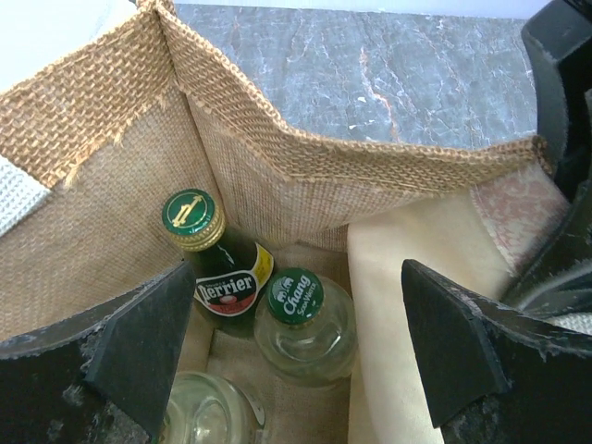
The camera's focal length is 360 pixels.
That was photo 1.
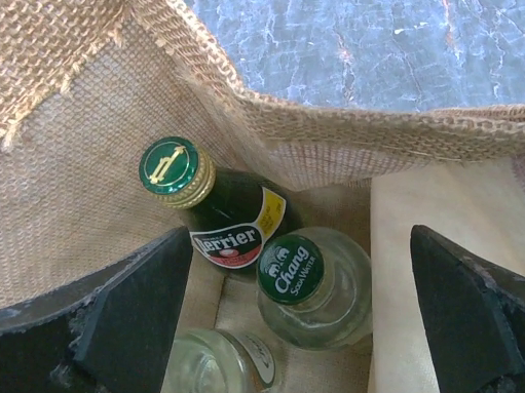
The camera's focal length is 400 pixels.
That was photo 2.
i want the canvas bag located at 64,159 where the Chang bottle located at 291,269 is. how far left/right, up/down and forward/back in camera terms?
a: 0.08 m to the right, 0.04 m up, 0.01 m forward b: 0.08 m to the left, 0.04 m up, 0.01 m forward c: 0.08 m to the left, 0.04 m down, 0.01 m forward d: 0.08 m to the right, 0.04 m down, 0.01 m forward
d

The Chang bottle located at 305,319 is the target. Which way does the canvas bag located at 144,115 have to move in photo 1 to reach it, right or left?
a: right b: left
a

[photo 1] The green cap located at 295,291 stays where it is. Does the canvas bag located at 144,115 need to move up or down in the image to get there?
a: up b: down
b

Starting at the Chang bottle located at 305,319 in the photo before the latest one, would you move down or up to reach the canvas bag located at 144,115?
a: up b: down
a

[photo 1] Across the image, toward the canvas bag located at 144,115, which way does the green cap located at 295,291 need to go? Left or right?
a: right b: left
b

